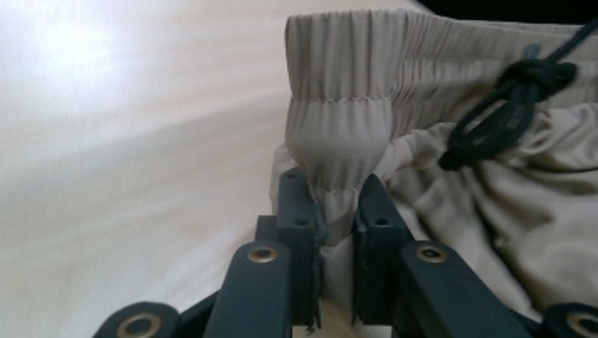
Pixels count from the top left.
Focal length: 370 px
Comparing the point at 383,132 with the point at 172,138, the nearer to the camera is the point at 383,132.
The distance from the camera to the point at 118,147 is 186 millimetres.
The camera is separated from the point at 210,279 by 159 millimetres.
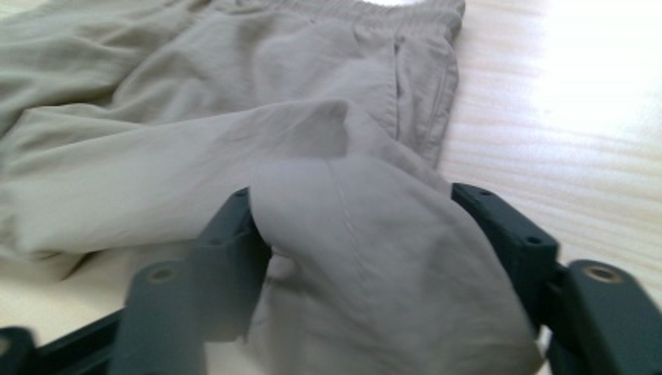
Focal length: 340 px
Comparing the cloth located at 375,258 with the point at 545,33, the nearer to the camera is the cloth located at 375,258.
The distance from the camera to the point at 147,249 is 177 millimetres.
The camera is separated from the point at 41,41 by 242 millimetres.
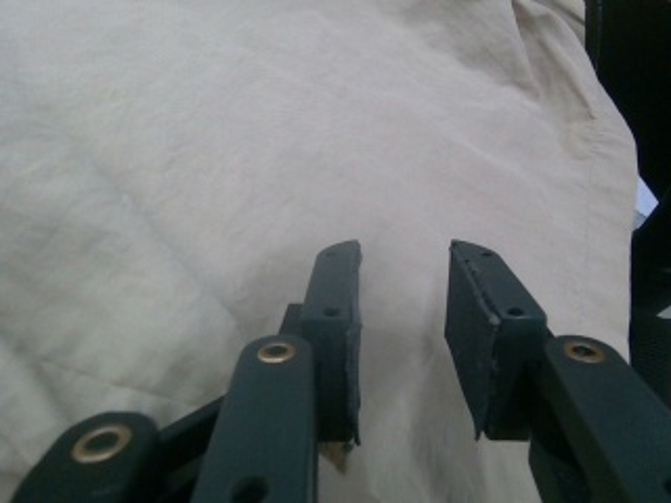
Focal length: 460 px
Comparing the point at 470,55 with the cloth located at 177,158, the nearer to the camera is the cloth located at 177,158.
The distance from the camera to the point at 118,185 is 133 millimetres.
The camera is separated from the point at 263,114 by 161 millimetres.
